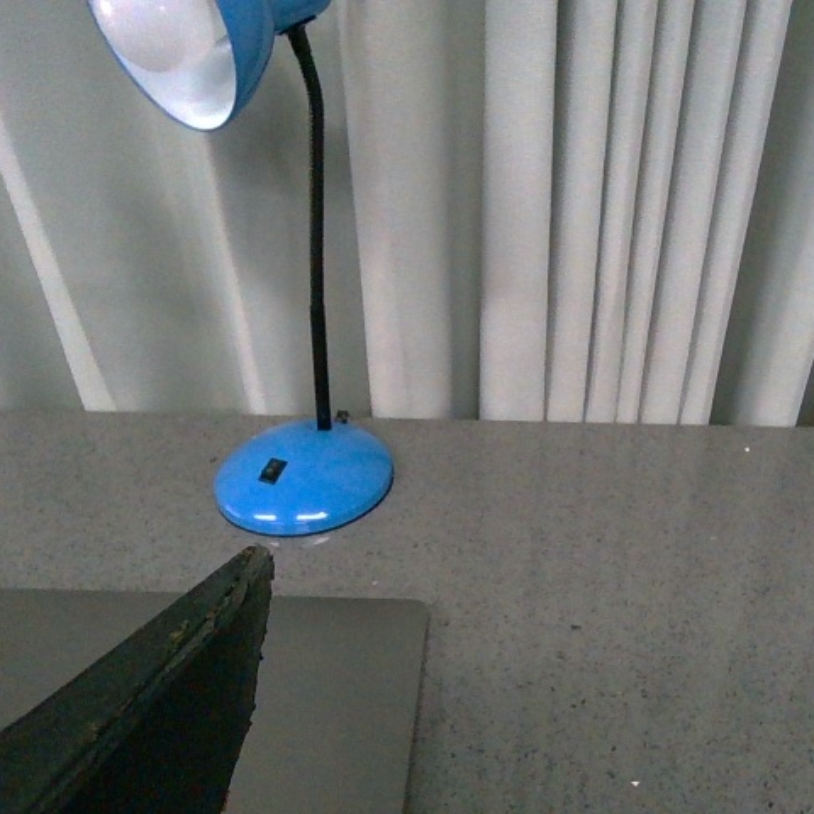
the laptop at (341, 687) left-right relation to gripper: Left
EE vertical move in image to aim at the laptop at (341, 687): Down
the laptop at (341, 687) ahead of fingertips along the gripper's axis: 7 in
